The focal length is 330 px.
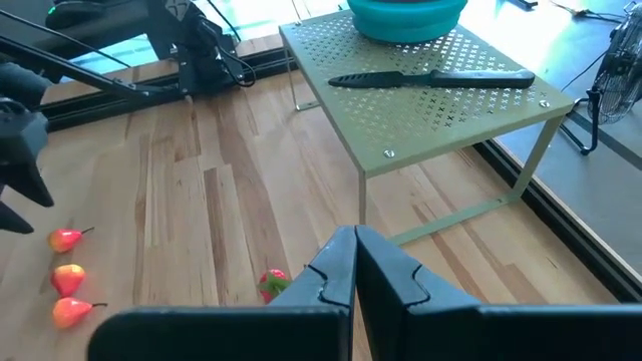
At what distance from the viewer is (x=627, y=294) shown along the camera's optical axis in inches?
13.19

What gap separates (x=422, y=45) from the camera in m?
0.409

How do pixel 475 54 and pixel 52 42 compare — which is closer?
pixel 475 54

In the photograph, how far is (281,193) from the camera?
1.537ft

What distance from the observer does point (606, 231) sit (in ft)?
4.300

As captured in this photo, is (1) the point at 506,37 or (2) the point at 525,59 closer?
(2) the point at 525,59

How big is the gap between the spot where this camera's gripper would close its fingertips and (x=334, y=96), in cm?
27.5

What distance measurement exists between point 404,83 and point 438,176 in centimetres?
16.5

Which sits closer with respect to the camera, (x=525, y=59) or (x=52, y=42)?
(x=52, y=42)

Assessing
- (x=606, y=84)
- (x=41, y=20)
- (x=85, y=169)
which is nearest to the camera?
(x=85, y=169)

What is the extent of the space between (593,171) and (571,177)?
0.399ft

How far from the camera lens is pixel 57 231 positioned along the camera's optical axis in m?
0.420

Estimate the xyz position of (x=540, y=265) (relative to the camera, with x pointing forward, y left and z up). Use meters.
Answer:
(0.370, -0.245, -0.098)

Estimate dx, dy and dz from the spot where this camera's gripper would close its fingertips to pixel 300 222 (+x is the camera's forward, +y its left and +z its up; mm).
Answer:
(324, 47, -38)

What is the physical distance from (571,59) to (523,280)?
237.2 cm

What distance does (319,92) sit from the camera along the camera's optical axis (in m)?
0.366

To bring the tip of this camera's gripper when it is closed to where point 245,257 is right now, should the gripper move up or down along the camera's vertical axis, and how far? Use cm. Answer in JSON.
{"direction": "down", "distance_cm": 7.8}

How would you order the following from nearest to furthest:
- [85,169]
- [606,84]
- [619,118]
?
[85,169] < [606,84] < [619,118]

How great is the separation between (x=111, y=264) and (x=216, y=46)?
0.423 m

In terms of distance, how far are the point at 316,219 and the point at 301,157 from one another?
0.121m

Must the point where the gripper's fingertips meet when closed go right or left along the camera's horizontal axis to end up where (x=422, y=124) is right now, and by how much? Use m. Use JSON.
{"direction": "right", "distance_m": 0.083}

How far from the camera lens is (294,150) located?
52.6 centimetres

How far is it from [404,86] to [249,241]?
269 mm

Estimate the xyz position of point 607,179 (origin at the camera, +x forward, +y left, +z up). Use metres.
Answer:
(1.469, -1.283, 0.000)

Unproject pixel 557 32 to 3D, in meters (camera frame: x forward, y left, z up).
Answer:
(2.325, -1.666, 1.071)

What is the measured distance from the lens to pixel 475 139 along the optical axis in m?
0.309

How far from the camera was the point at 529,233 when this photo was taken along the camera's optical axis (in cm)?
39.7
